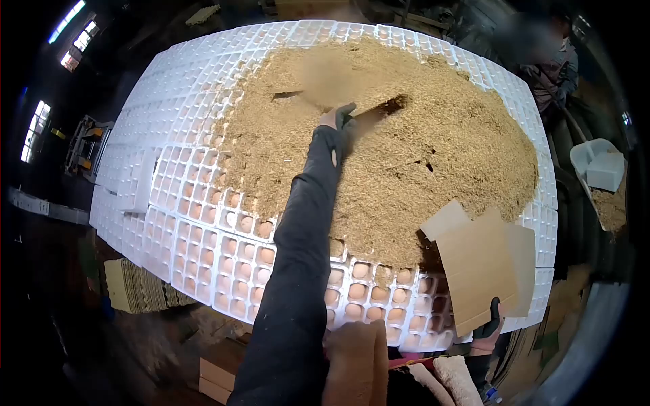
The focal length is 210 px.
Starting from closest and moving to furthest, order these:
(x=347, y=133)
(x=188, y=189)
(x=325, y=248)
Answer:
1. (x=325, y=248)
2. (x=347, y=133)
3. (x=188, y=189)

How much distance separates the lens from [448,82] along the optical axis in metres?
0.489

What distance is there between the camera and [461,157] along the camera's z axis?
1.383 ft

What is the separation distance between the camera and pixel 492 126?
0.441m

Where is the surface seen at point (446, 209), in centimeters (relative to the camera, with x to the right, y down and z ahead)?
(27.2, 2.9, 41.6)

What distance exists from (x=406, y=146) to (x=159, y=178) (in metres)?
0.848

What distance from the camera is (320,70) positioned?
578 mm

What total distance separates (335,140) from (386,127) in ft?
0.557

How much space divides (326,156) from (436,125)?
321 millimetres

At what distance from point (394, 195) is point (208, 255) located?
56.4 cm

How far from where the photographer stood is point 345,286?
0.487 m

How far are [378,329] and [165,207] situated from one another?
747mm

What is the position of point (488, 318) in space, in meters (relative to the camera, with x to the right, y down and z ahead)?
(0.361, 0.271, 0.294)

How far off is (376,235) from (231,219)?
1.343ft

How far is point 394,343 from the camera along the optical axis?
0.453 meters

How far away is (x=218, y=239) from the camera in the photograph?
0.533 meters

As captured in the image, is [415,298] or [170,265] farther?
[170,265]

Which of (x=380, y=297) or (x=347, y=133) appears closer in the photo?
(x=347, y=133)

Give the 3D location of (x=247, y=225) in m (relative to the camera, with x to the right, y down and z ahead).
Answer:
(-0.215, 0.079, 0.536)

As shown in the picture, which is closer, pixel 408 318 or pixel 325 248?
pixel 325 248

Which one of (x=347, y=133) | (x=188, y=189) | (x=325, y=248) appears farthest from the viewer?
(x=188, y=189)

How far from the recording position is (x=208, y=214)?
57.6 cm

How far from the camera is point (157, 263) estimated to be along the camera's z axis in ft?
1.741
